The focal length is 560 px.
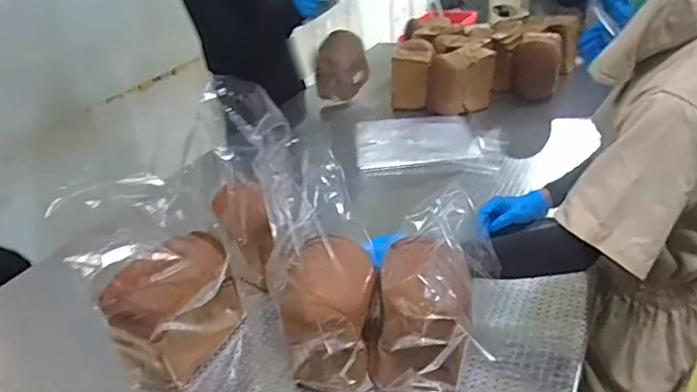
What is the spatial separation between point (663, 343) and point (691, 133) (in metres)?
0.45

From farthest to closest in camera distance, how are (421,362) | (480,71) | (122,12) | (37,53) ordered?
(122,12), (37,53), (480,71), (421,362)

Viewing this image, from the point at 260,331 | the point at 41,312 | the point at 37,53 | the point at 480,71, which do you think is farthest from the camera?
the point at 37,53

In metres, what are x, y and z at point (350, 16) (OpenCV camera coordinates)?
(0.007, -0.575, 1.791)

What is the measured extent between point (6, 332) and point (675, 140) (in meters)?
1.37

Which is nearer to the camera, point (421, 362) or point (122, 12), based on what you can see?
point (421, 362)

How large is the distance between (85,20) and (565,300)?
1790 millimetres

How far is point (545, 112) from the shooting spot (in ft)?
5.36

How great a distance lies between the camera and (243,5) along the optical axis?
5.722 feet

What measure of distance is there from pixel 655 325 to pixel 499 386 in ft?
1.22

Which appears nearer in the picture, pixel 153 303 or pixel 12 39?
pixel 153 303

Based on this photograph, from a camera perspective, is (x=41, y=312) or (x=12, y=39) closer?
(x=41, y=312)

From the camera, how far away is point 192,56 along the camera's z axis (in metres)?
2.32

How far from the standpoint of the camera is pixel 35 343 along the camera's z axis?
1.31 meters

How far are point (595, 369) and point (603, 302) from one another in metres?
0.14

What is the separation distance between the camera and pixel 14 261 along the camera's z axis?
1582mm

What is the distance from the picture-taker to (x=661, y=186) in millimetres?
771

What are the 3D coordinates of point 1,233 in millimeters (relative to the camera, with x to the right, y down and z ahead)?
(-1103, 120, 1780)

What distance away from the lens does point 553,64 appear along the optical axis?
172.4 cm

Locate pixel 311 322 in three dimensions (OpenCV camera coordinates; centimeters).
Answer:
(-4.9, 16.7, 73.7)

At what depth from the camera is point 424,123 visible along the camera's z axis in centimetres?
164.8

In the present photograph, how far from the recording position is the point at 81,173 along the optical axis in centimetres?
200.4

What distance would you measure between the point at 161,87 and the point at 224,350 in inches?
66.54
